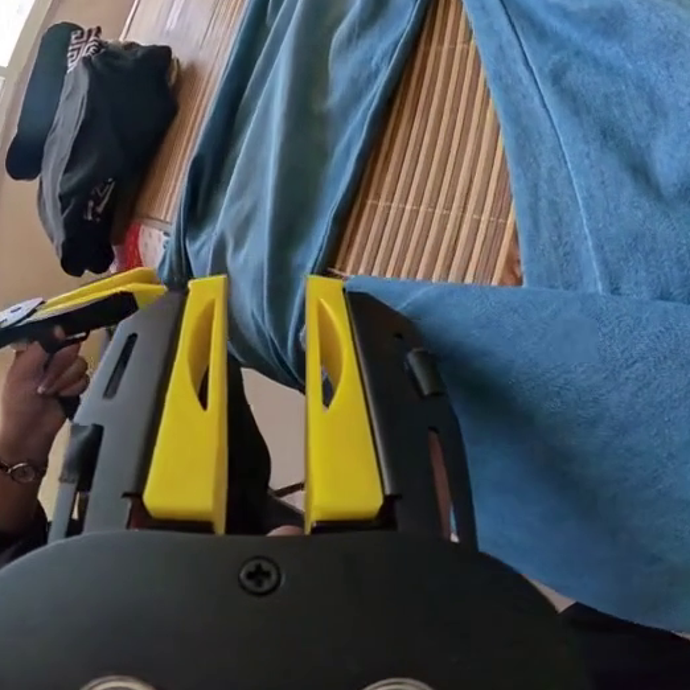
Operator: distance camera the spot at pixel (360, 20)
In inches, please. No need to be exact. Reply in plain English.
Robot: 8 inches, roughly.
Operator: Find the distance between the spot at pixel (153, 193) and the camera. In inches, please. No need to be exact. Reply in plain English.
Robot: That's 18 inches.
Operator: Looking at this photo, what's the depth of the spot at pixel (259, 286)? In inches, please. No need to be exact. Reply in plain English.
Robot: About 10 inches.
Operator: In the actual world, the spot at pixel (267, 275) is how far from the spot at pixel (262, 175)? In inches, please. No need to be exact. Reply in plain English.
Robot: roughly 4 inches
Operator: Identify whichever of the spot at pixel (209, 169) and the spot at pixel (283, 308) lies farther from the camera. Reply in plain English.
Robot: I'd go with the spot at pixel (209, 169).
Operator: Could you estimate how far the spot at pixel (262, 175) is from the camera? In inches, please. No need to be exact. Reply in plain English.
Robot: Looks like 11 inches.
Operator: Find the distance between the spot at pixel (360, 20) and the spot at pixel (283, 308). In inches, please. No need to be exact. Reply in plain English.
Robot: I get 9 inches.
